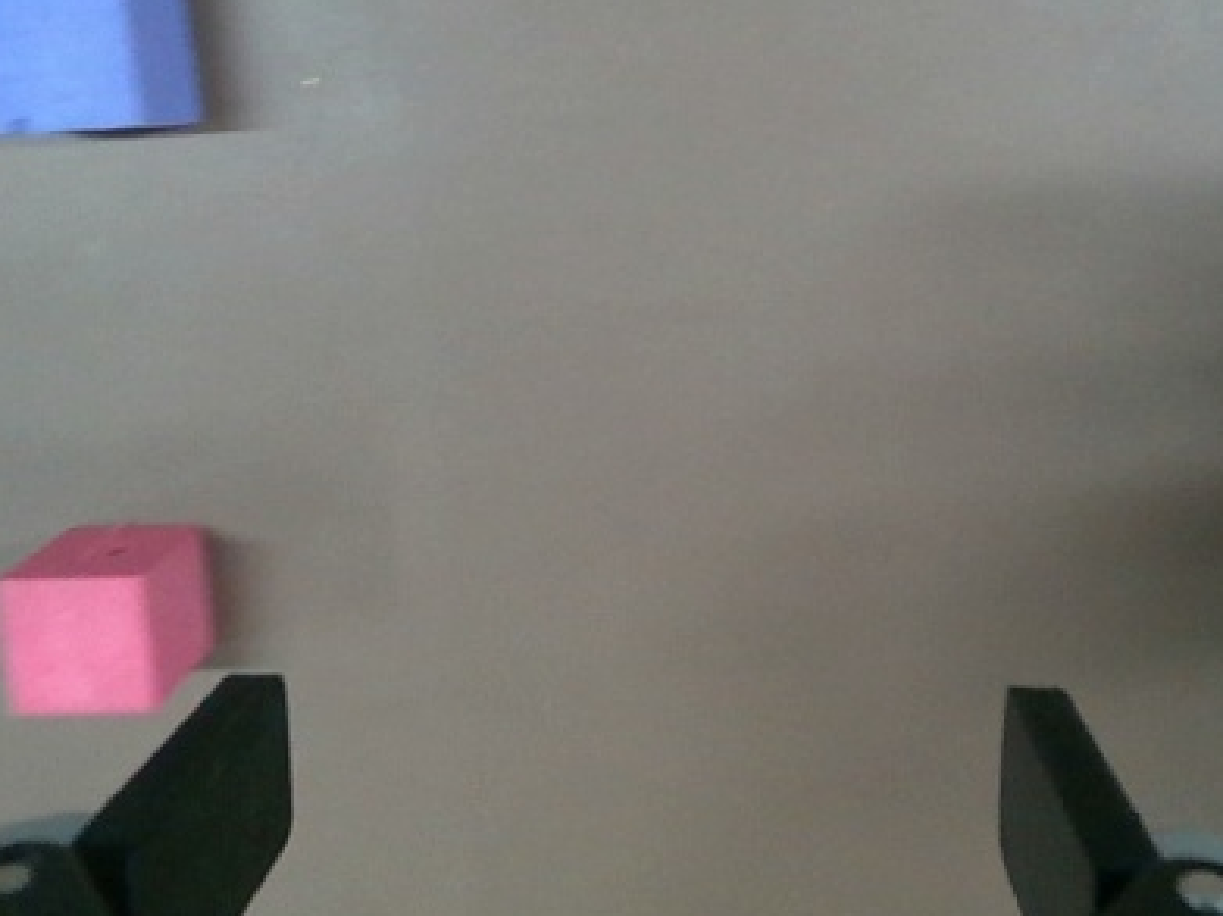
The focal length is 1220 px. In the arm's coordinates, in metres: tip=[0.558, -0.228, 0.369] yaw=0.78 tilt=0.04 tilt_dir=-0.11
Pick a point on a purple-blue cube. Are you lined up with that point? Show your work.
Purple-blue cube: pixel (79, 54)
Spot straight below the gripper: (677, 332)
Gap right in the image ~ -0.221 m
Gap up in the image ~ 0.121 m
Image right, in the arm's axes = (cos(yaw), sin(yaw)) = (cos(0.78), sin(0.78)) = (0.711, 0.703)
Image up, in the arm's axes = (-sin(yaw), cos(yaw)) = (-0.703, 0.711)
Move = gap right * image right + gap up * image up = -0.221 * (0.711, 0.703) + 0.121 * (-0.703, 0.711) = (-0.242, -0.069) m
Goal = tip + move = (0.558, -0.228) + (-0.242, -0.069) = (0.316, -0.297) m
Length of the move = sqrt((-0.242)**2 + (-0.069)**2) = 0.252 m
Lined up (within 0.02 m)? 0.252 >= 0.02, so no
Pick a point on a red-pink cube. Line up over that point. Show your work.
Red-pink cube: pixel (104, 617)
Spot straight below the gripper: (677, 332)
Gap right in the image ~ -0.236 m
Gap up in the image ~ -0.104 m
Image right, in the arm's axes = (cos(yaw), sin(yaw)) = (cos(0.78), sin(0.78)) = (0.711, 0.703)
Image up, in the arm's axes = (-sin(yaw), cos(yaw)) = (-0.703, 0.711)
Move = gap right * image right + gap up * image up = -0.236 * (0.711, 0.703) + (-0.104) * (-0.703, 0.711) = (-0.095, -0.240) m
Goal = tip + move = (0.558, -0.228) + (-0.095, -0.240) = (0.463, -0.468) m
Length of the move = sqrt((-0.095)**2 + (-0.240)**2) = 0.258 m
Lined up before the move (within 0.02 m)? 0.258 >= 0.02, so no
